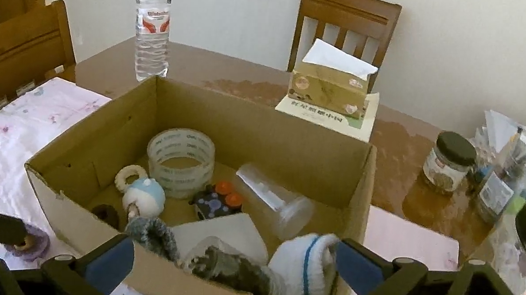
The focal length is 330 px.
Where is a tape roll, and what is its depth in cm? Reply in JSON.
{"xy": [179, 142], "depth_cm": 42.7}
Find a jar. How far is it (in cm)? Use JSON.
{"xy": [447, 164], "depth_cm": 41.6}
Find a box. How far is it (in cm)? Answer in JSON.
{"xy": [317, 162], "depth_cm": 37.5}
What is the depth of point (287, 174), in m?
0.40
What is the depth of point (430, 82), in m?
1.12
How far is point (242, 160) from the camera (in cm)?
42.3
